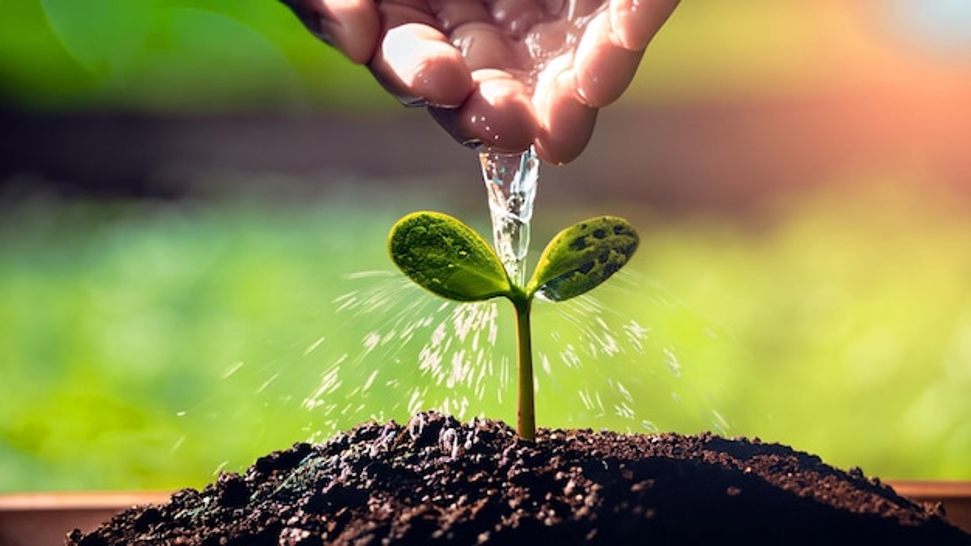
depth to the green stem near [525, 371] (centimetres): 23.5
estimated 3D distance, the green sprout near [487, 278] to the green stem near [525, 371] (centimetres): 1.8
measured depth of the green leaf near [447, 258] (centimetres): 23.0
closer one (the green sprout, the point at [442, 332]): green sprout
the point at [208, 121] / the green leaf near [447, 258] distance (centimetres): 9.7
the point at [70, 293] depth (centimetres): 32.1
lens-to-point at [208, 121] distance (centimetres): 30.2
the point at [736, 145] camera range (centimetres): 31.9
